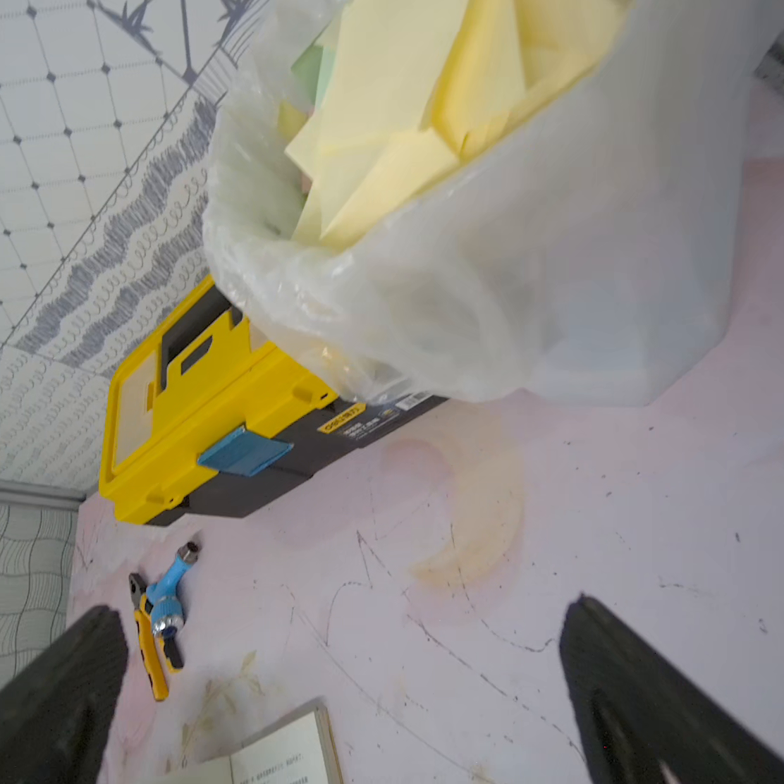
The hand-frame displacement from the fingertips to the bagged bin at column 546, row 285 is 0.074 meters right, 0.033 meters up and 0.102 meters forward.
